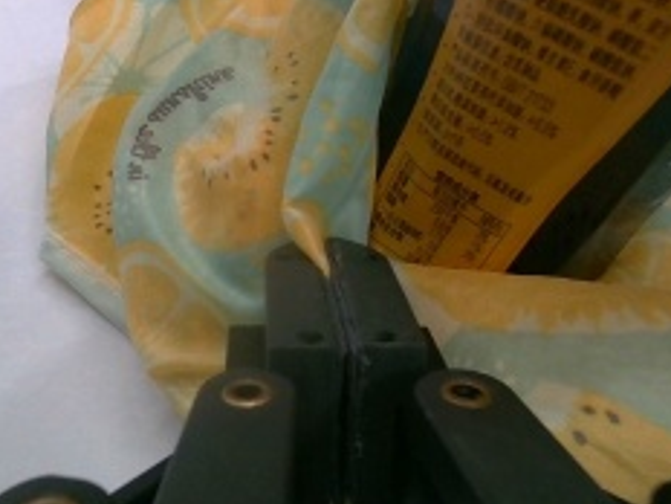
Query: Which is farther from the spot the photo was taken from, the spot at column 342, row 114 or the spot at column 180, row 406? Format: JSON
Result: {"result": "spot at column 180, row 406"}
Query: Which is farther from the spot the photo was taken from, the spot at column 371, row 143 or the spot at column 111, row 409? Format: JSON
Result: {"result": "spot at column 111, row 409"}
Query: need distance the spot at column 305, row 285 to the spot at column 111, row 409
Report lengths in cm. Format: JSON
Result: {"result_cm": 6.5}
Query: what depth is the spot at column 305, row 285 at
Report lengths in cm. Format: JSON
Result: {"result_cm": 9.0}
Query: Could you estimate how far the spot at column 550, row 404 is from the camera? Report lengths in cm. Format: JSON
Result: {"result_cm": 8.9}
Query: Work out how far the spot at column 172, row 296 is from the camera's viewpoint. Report lengths in cm. Format: JSON
Result: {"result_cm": 10.6}
Query: I need the actual distance from the spot at column 550, row 404 to the spot at column 172, row 296, not the on-screen one. Report lengths in cm. Format: JSON
Result: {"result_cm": 6.1}
